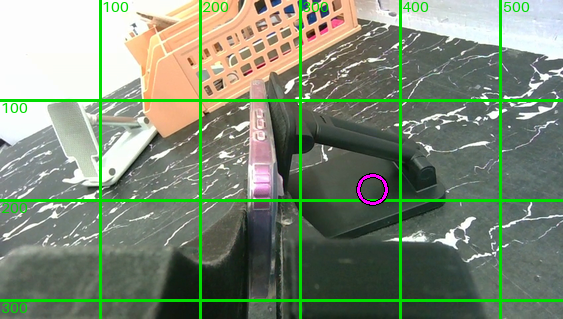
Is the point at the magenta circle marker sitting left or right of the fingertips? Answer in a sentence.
The point at the magenta circle marker lies to the gripper's right.
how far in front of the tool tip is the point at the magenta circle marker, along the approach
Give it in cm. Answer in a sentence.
The point at the magenta circle marker lies ahead of the gripper tips, along the gripper axis, by 3.3 centimeters.
